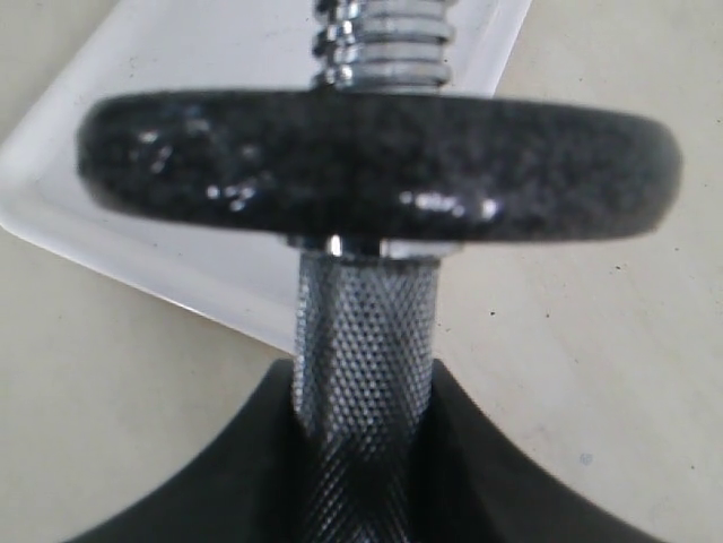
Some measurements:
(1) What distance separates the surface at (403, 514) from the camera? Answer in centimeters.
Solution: It's roughly 9.3cm from the lens.
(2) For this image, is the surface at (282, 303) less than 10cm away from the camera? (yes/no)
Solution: No.
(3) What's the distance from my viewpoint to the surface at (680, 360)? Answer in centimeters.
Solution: I'd estimate 23.9cm.
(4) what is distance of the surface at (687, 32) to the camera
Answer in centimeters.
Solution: 31.8cm, roughly.
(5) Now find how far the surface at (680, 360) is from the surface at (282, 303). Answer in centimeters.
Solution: ~17.0cm
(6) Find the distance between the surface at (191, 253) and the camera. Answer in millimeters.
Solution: It's about 245mm away.
